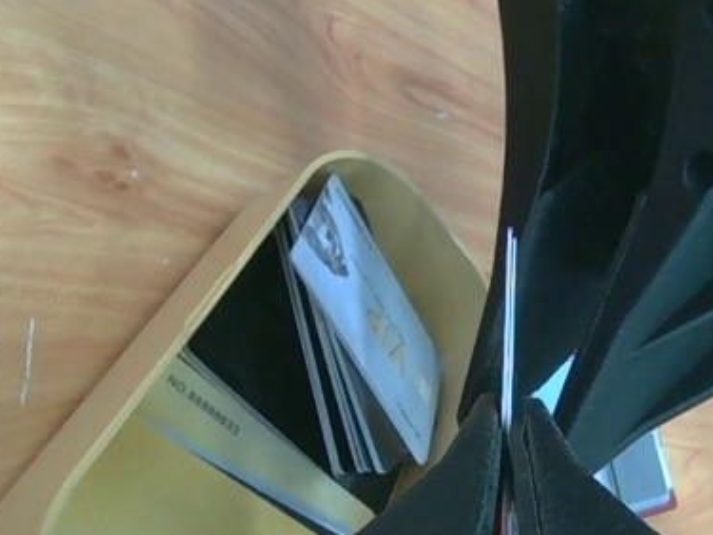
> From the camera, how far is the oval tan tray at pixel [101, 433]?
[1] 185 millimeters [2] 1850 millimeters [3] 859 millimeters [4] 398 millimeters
1
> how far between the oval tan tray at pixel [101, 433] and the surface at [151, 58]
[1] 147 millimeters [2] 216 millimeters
1
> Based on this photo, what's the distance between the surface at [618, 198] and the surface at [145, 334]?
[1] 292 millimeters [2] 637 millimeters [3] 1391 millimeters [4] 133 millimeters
4
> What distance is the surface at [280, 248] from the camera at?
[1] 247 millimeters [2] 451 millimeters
1
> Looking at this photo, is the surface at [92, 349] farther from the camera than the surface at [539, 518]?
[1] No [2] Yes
2
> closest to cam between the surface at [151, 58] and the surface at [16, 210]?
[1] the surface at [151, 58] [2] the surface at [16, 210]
2
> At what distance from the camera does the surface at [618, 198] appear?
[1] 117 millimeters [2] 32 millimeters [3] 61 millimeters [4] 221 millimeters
4
